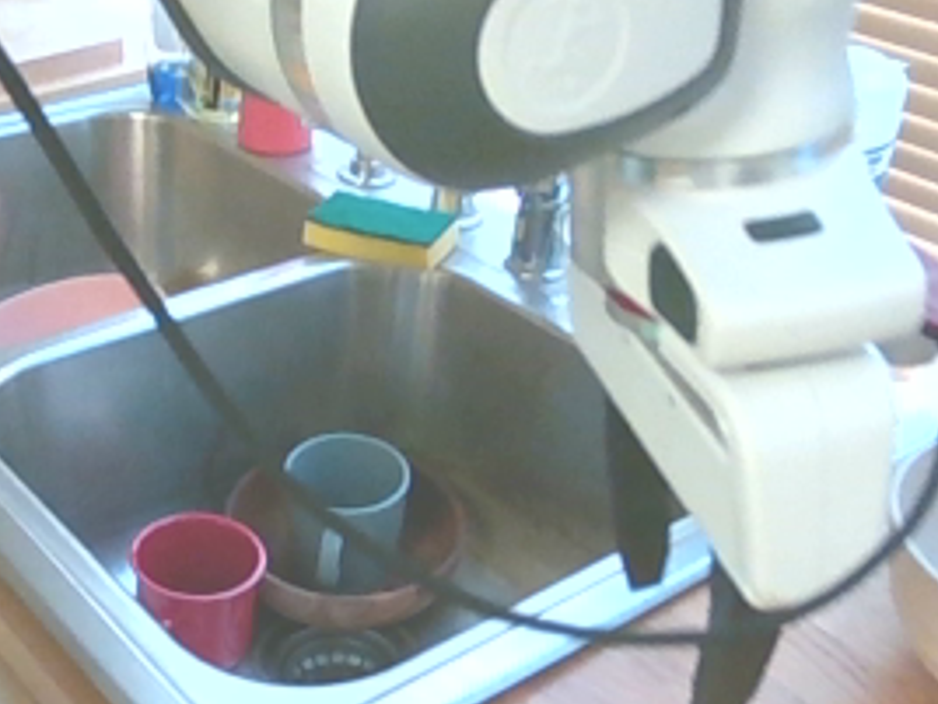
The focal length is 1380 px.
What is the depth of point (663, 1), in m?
0.327
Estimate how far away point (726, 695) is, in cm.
48.2
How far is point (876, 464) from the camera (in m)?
0.378
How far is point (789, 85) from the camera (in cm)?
37.7
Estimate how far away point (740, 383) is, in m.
0.376
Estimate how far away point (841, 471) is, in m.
0.378
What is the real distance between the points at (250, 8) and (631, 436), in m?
0.239
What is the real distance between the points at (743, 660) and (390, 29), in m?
0.259
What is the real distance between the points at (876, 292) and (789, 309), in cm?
2.4
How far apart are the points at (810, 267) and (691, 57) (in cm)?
6.9
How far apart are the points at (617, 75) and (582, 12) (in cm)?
1.9
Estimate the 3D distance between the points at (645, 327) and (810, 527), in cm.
11.3
